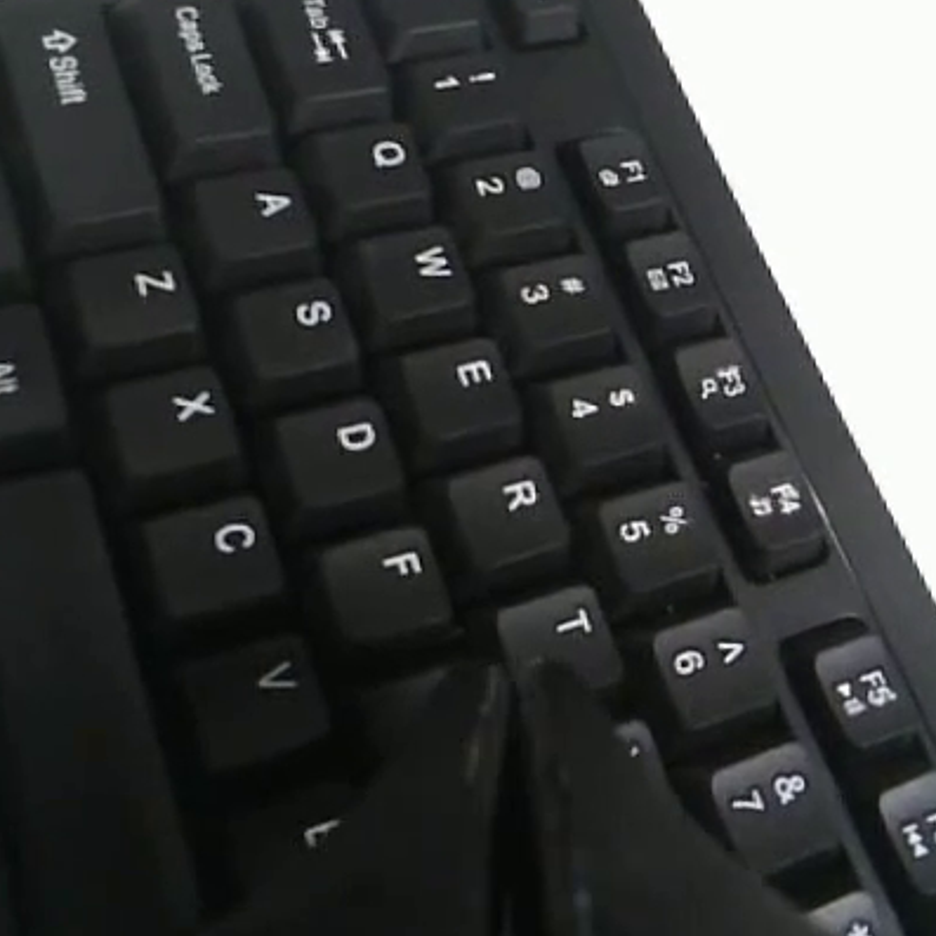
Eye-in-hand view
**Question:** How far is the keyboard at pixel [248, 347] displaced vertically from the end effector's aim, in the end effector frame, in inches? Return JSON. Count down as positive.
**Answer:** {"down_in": -1.4}

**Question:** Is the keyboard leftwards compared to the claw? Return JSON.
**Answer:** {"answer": true}

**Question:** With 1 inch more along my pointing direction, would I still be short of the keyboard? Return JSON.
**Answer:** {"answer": true}

